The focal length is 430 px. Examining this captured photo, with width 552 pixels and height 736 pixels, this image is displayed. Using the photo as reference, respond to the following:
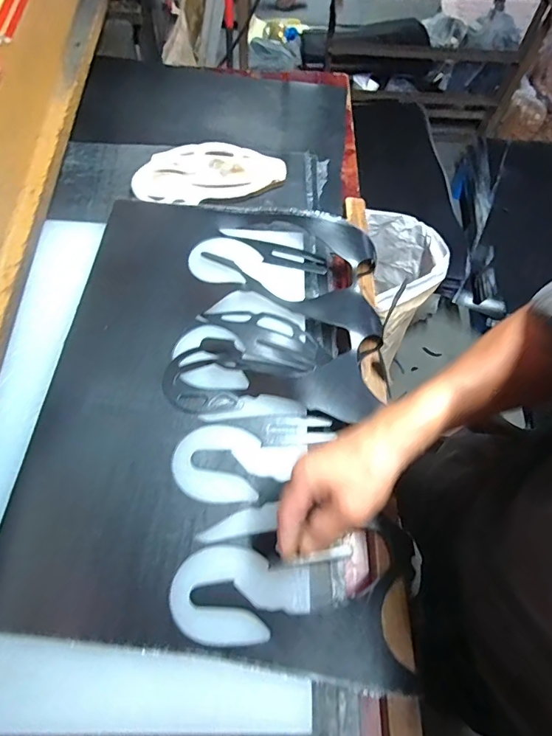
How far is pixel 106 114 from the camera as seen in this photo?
77.0 cm

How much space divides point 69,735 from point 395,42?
234.8 centimetres

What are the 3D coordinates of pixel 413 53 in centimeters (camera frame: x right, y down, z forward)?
(57.6, -131.8, 179.2)

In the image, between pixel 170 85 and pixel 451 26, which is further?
pixel 451 26

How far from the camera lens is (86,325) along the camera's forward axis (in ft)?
1.794

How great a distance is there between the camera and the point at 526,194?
1.614 m

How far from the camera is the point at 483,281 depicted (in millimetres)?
1516

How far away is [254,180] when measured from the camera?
2.307ft

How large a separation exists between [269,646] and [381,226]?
102.0 cm

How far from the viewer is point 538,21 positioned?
1.686 meters

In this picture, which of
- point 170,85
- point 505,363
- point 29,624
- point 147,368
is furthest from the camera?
point 170,85

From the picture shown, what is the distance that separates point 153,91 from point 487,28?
1.811 meters

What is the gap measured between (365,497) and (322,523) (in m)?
0.047

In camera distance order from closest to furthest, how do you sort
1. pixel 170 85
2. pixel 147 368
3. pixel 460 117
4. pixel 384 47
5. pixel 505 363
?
pixel 505 363, pixel 147 368, pixel 170 85, pixel 384 47, pixel 460 117

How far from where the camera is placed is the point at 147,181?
67.1 centimetres

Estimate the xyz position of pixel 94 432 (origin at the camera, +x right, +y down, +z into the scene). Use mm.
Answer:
(-213, 75, 500)

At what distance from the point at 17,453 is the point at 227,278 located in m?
0.335

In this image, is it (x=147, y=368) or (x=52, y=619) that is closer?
(x=52, y=619)

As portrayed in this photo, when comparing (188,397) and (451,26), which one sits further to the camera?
(451,26)

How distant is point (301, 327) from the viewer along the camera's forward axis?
0.578m

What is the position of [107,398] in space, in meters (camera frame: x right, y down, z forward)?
(-0.204, 0.037, 0.517)

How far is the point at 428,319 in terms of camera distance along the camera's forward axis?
5.139ft

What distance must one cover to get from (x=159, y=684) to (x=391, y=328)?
0.860 meters
